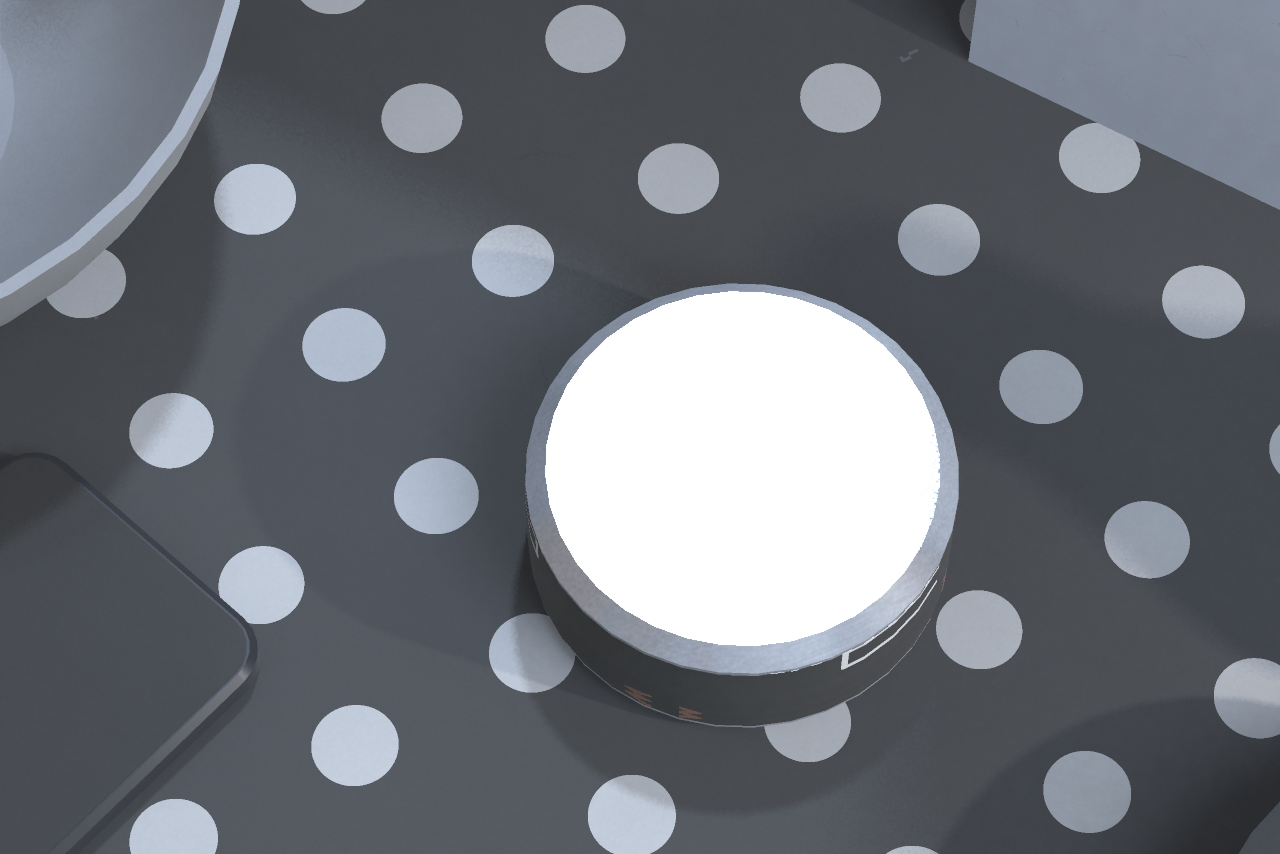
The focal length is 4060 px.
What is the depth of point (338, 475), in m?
0.829
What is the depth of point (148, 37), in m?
0.851
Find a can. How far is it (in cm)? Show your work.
Location: (740, 504)
Edges: (735, 726), (747, 284)
Apparent span = √((747 − 735)² + (726 − 284)²) = 442 px
True span ≈ 8.8 cm
Depth = focal length × true span ÷ apparent span = 4060 × 8.8 ÷ 442 = 80.8 cm
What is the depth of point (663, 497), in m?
0.788
